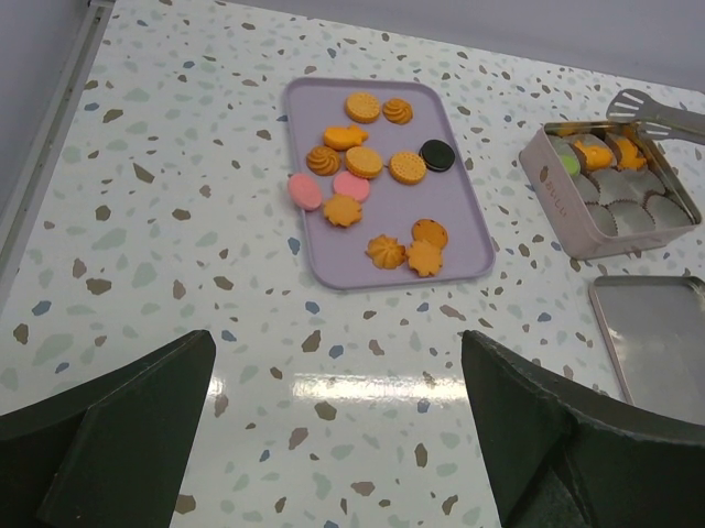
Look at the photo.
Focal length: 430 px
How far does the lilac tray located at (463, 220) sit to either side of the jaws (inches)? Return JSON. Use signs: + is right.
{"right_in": 5.4}
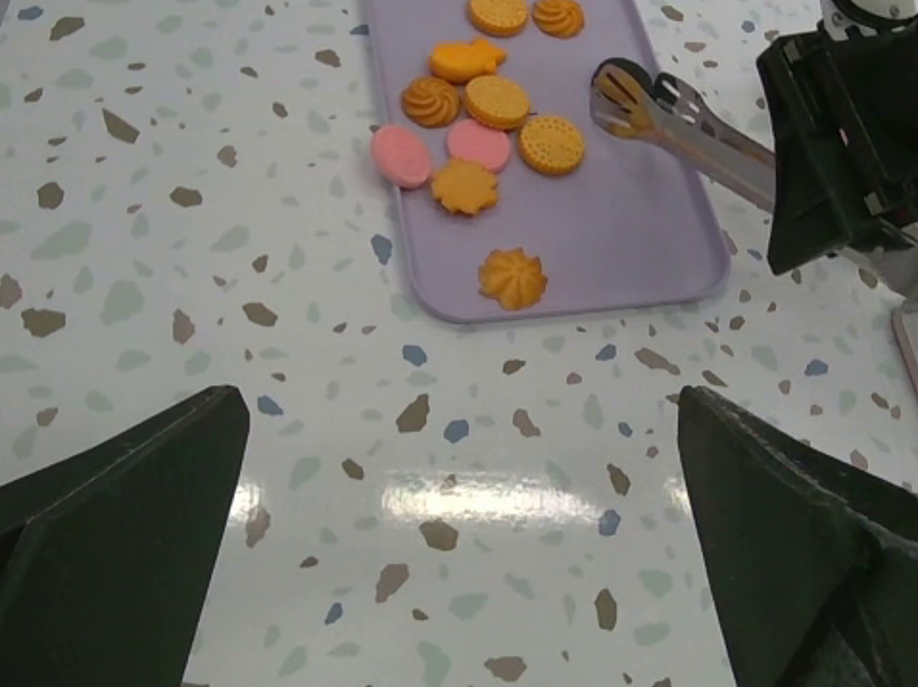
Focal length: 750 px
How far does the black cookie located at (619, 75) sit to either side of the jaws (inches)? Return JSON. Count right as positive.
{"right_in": 3.3}
